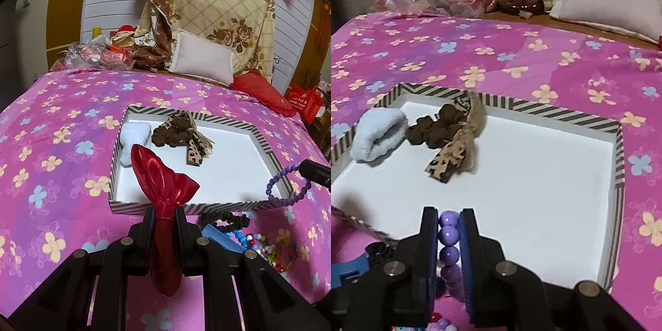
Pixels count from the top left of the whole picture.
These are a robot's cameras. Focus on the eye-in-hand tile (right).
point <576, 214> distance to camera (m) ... 0.272
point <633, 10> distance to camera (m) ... 0.668
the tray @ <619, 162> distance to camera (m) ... 0.279
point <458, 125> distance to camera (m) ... 0.320
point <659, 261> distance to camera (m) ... 0.230
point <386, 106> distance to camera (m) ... 0.366
